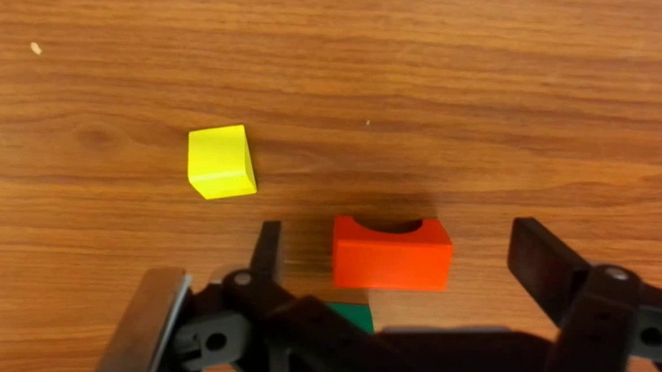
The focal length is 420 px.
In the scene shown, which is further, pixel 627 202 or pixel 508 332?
pixel 627 202

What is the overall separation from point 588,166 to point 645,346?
136 mm

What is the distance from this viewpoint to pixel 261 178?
0.229 m

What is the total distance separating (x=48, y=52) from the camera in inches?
8.06

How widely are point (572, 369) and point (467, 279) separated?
0.187 meters

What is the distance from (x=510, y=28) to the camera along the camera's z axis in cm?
20.3

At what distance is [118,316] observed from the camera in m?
0.261

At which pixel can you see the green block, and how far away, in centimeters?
(359, 313), 25.3 centimeters

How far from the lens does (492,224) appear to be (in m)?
0.241

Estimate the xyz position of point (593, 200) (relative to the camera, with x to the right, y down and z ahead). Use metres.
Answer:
(0.146, 0.008, 0.236)

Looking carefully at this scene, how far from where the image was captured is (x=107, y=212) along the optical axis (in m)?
0.235

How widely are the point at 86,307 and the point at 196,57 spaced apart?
171mm

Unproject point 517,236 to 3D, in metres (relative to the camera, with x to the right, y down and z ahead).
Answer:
(0.069, 0.019, 0.156)

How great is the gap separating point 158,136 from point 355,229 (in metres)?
0.114

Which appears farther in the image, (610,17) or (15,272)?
(15,272)

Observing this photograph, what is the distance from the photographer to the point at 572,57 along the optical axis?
20.8 centimetres

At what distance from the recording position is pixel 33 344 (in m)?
0.268

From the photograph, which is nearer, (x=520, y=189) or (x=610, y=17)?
(x=610, y=17)
